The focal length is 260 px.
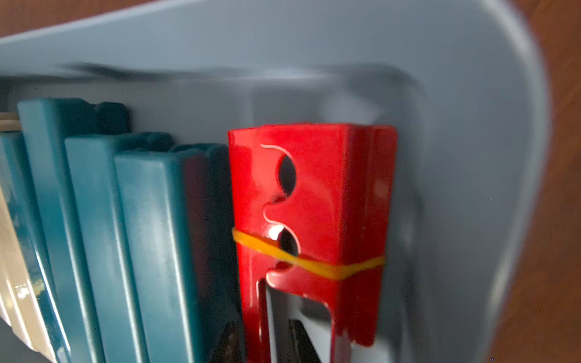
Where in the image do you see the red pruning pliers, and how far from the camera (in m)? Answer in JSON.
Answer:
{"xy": [308, 203], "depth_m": 0.070}

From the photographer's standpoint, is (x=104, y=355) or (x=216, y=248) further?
(x=104, y=355)

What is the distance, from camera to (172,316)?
0.08 meters

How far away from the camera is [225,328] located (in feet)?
0.28

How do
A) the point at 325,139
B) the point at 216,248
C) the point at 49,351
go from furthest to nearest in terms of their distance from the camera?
1. the point at 49,351
2. the point at 216,248
3. the point at 325,139

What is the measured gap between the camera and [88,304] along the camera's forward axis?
0.337 feet

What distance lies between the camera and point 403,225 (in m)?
0.08

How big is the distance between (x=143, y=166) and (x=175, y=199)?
0.046 feet

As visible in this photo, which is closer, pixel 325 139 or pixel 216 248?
pixel 325 139

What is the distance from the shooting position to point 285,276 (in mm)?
76

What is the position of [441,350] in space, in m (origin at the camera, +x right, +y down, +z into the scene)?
(0.049, 0.051, 0.086)

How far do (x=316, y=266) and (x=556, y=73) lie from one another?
0.233ft

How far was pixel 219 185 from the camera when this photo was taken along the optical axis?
0.09 meters

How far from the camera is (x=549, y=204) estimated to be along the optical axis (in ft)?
0.23

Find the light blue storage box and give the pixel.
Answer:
(308, 24)

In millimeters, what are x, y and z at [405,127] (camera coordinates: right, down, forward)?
(33, -14, 79)

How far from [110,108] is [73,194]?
0.04 metres

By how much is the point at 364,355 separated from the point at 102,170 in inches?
4.41

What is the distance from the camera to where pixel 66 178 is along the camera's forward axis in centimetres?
9.3
